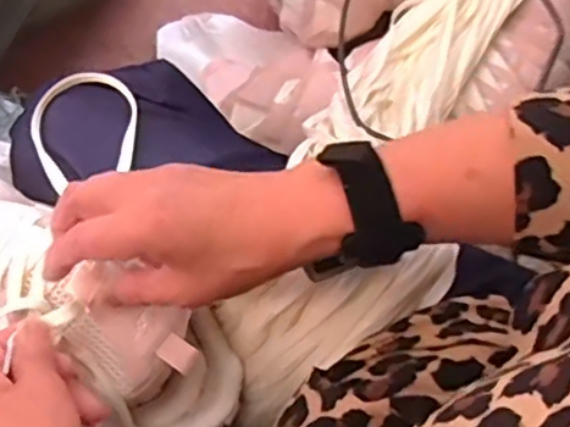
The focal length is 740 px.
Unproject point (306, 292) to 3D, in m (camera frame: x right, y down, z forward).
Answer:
(0.011, 0.044, 0.423)

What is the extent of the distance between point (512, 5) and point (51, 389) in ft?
2.253

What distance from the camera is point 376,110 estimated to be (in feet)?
2.418

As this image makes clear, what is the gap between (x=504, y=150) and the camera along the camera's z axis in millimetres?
328

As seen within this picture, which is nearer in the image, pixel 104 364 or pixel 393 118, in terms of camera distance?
pixel 104 364

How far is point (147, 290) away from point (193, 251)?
1.72 inches

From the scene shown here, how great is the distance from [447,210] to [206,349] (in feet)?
0.659

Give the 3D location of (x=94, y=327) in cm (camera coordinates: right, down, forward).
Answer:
(-10.5, 6.3, 39.9)

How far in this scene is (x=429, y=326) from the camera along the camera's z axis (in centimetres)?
41.3

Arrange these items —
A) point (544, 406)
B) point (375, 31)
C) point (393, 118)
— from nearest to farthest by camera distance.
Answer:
point (544, 406) → point (393, 118) → point (375, 31)

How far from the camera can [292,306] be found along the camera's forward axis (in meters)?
0.428

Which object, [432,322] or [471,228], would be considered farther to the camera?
[432,322]

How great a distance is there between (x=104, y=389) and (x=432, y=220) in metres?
0.198

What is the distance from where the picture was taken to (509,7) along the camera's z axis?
0.837 m

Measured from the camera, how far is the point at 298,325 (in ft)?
1.415

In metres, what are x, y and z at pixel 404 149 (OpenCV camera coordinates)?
(0.052, -0.029, 0.339)

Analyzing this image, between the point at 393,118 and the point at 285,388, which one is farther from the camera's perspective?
the point at 393,118

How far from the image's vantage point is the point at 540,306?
0.322 m

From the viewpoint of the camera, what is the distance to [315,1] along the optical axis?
84.9cm

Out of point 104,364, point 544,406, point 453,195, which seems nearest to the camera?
point 544,406

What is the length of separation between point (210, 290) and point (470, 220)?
12.0cm

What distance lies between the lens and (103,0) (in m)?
0.916

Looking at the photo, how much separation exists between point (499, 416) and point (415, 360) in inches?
5.32
